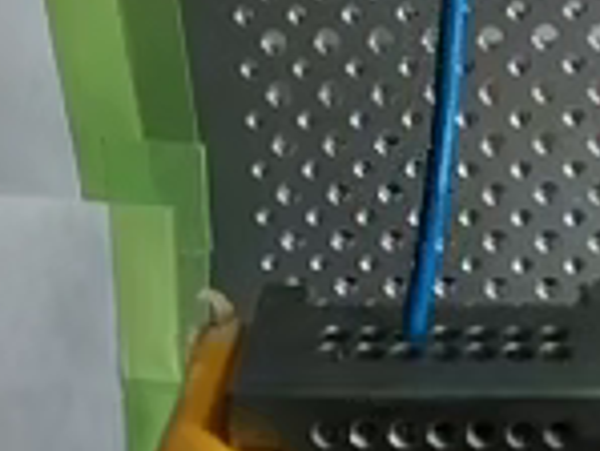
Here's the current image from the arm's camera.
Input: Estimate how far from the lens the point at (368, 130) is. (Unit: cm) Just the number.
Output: 45.5
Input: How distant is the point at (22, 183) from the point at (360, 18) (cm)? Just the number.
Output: 15.4
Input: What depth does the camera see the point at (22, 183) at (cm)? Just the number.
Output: 49.5
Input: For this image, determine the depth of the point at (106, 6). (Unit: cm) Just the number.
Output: 45.6
